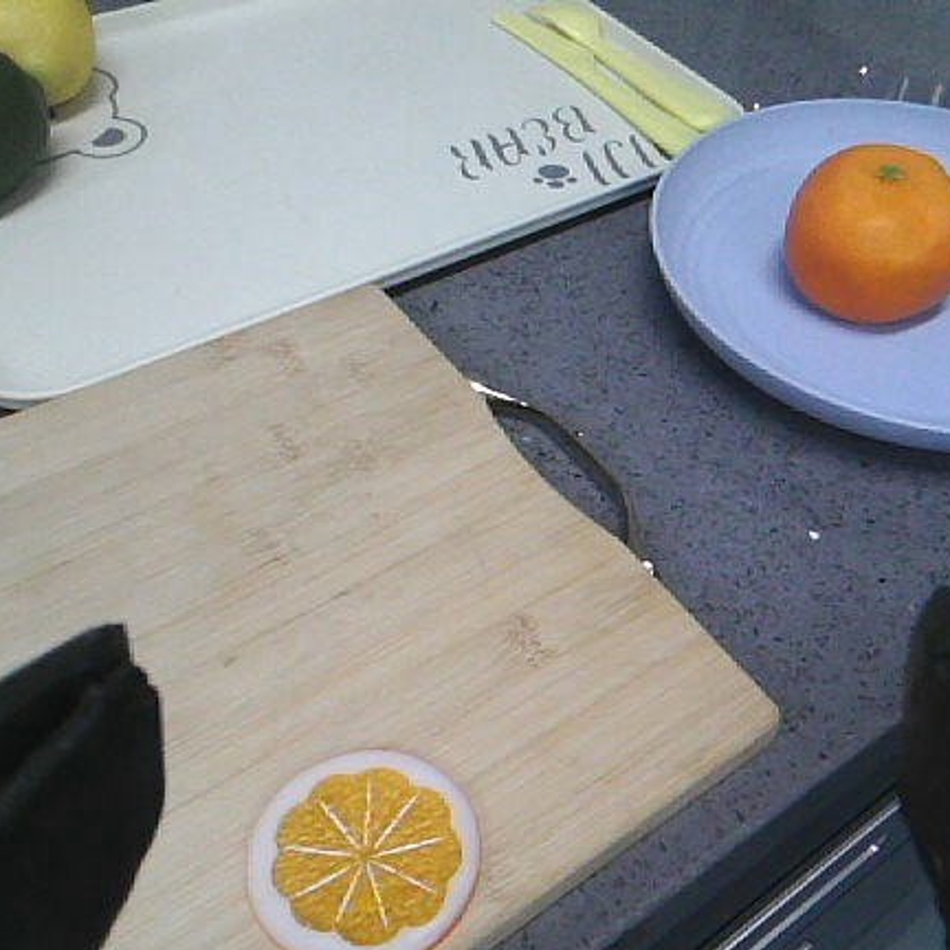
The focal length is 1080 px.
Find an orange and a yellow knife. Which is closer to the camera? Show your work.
Orange: at (882, 225), depth: about 41.3 cm
Yellow knife: at (575, 60), depth: about 58.5 cm
Comparison: 41.3 < 58.5
Closer to the camera: orange
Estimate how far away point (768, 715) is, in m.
0.316
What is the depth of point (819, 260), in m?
0.427
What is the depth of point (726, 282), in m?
0.463
